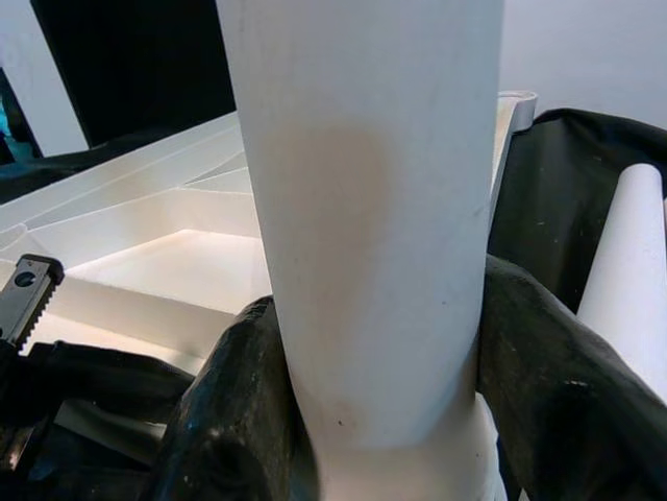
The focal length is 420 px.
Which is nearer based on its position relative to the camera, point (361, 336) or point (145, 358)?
point (361, 336)

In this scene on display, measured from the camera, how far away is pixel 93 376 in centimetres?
14.2

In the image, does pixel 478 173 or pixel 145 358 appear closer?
pixel 478 173

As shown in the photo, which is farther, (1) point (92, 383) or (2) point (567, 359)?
(1) point (92, 383)

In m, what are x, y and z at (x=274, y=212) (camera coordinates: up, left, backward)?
(0.005, 0.009, -0.061)

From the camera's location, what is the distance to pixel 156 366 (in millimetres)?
147

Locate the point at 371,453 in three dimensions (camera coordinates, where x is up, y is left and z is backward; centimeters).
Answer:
(-3.5, -0.6, -7.1)

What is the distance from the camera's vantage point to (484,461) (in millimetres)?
80

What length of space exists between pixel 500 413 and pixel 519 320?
18 mm

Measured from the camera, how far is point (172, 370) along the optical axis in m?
0.151

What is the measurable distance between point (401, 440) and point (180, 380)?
106 millimetres

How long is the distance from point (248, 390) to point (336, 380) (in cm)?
1.4

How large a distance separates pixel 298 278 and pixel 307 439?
0.107 ft

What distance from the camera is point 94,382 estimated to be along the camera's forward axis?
0.467 ft

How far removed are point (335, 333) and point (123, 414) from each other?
0.427ft

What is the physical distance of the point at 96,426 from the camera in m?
0.171

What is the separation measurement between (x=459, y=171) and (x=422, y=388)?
0.033 m

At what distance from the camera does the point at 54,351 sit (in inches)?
5.51

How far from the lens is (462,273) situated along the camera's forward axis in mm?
62

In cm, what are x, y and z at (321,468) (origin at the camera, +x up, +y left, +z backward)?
(-4.0, 0.2, -7.5)

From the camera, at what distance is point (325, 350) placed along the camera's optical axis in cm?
6.5
